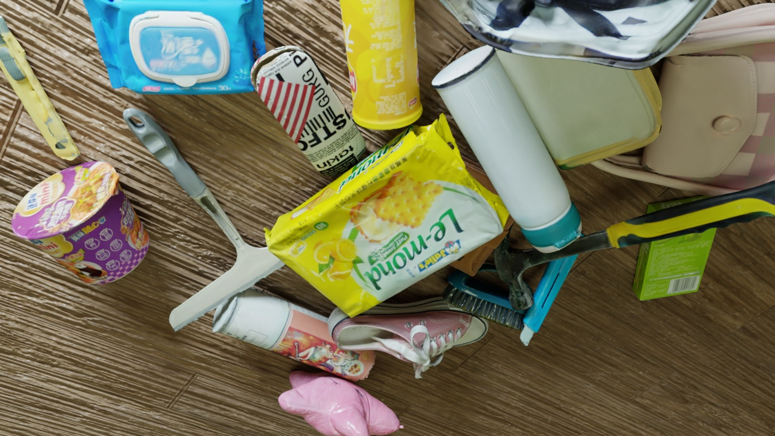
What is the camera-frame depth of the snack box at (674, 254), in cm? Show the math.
Opposite edges: (686, 198), (666, 296)
Physical span parallel to the image plane ≈ 13.6 cm
Span in pixels = sqrt((686 - 666)^2 + (296 - 198)^2) = 100 px
Focal length ≈ 560 px
Depth = focal length * physical span / span in pixels = 560 * 13.6 / 100 = 76.2 cm
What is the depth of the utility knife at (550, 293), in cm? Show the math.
Opposite edges: (571, 255), (523, 344)
Physical span parallel to the image plane ≈ 13.3 cm
Span in pixels = sqrt((571 - 523)^2 + (344 - 255)^2) = 101 px
Depth = focal length * physical span / span in pixels = 560 * 13.3 / 101 = 73.7 cm
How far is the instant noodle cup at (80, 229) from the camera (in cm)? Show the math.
Opposite edges: (52, 174), (107, 283)
Physical span parallel to the image plane ≈ 13.1 cm
Span in pixels = sqrt((107 - 52)^2 + (283 - 174)^2) = 122 px
Depth = focal length * physical span / span in pixels = 560 * 13.1 / 122 = 60.1 cm
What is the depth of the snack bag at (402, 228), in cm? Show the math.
Opposite edges: (269, 251), (450, 129)
Physical span parallel to the image plane ≈ 24.3 cm
Span in pixels = sqrt((450 - 269)^2 + (251 - 129)^2) = 218 px
Depth = focal length * physical span / span in pixels = 560 * 24.3 / 218 = 62.4 cm
